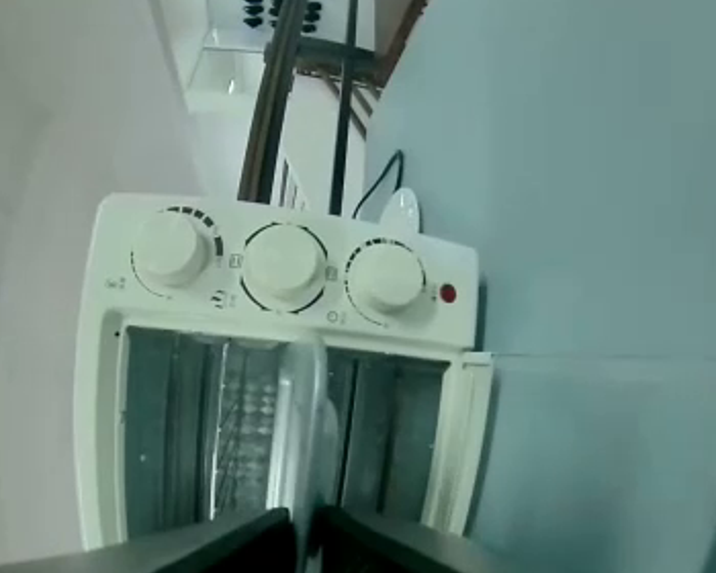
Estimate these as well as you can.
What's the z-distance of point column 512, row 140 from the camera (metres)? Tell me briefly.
Point column 512, row 140 is at a depth of 0.230 metres.
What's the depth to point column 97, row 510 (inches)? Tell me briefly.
Measured from the camera, point column 97, row 510 is 4.3 inches away.
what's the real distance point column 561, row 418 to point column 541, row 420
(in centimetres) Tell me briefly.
The straight-line distance between point column 561, row 418 and point column 541, row 420 is 1.4 centimetres.
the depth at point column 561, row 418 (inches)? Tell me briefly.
Looking through the camera, point column 561, row 418 is about 5.7 inches away.
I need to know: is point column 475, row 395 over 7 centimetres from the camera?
Yes
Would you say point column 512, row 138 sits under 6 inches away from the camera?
No
